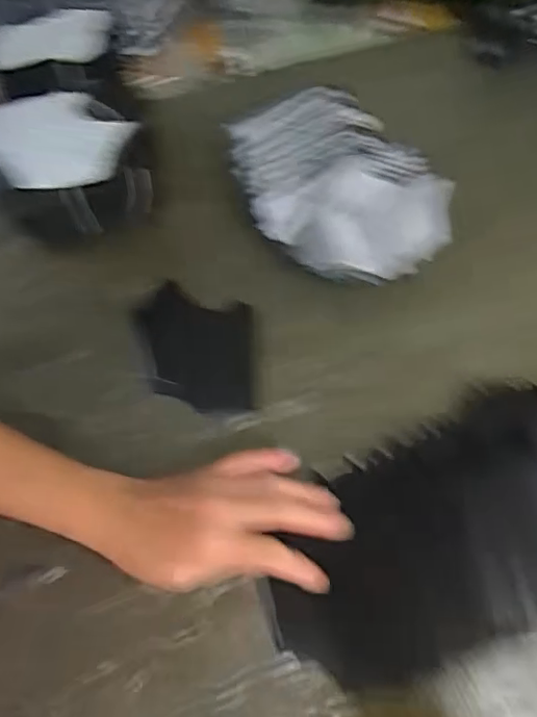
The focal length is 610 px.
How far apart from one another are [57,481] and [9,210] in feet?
0.751

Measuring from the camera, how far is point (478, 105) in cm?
73.4

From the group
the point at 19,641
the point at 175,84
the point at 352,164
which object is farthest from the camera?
the point at 175,84

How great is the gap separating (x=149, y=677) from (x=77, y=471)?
13.8 centimetres

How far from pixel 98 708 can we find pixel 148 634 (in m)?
0.049

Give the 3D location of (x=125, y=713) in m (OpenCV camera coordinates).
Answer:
(-0.088, 0.217, 0.383)

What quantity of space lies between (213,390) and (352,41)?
0.480m

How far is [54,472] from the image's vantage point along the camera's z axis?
0.413 m

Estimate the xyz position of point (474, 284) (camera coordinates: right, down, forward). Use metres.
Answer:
(0.185, -0.067, 0.540)

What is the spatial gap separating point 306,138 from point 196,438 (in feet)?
0.901

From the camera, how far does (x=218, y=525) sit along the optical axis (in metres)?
0.390

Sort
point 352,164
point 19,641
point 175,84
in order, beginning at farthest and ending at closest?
point 175,84 > point 352,164 > point 19,641

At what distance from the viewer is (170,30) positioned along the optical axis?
684 millimetres

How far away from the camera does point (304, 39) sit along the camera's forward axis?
2.362 ft

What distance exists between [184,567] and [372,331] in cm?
25.0

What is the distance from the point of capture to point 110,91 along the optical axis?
0.515 meters

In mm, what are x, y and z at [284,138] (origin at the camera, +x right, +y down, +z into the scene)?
(15, -198, 538)

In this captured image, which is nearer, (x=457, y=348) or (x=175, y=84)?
(x=457, y=348)

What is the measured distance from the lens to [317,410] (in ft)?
1.600

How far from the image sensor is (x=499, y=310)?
0.527m

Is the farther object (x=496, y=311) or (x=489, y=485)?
(x=496, y=311)

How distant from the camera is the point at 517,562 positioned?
39.9 centimetres

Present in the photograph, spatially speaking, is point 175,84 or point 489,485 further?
point 175,84
